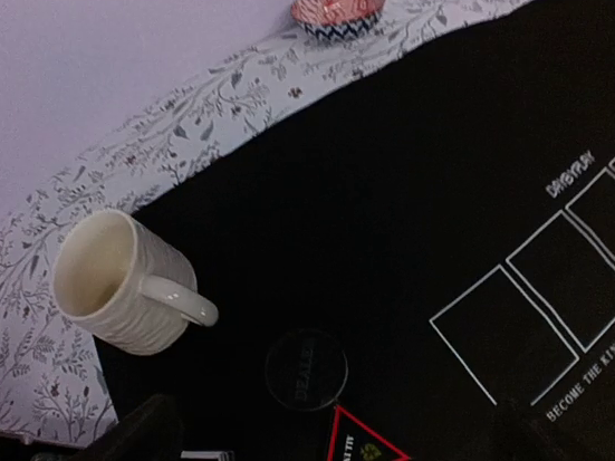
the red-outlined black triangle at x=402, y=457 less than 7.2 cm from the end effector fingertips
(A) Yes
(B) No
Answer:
B
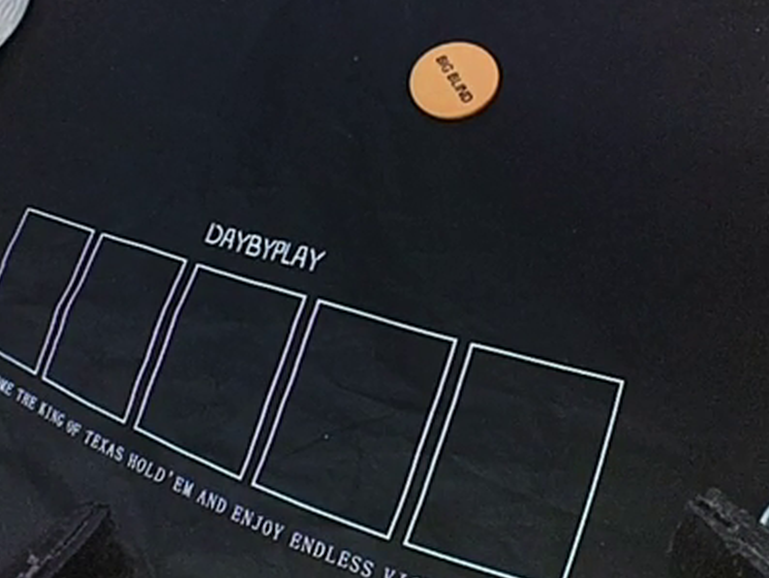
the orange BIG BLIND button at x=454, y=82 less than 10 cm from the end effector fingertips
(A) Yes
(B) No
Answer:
B
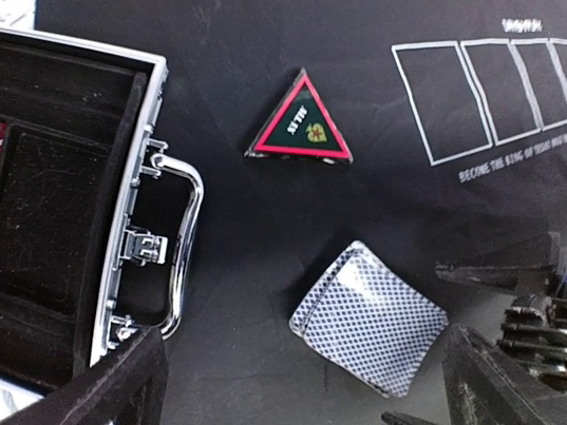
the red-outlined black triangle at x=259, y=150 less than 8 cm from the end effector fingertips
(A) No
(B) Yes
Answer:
A
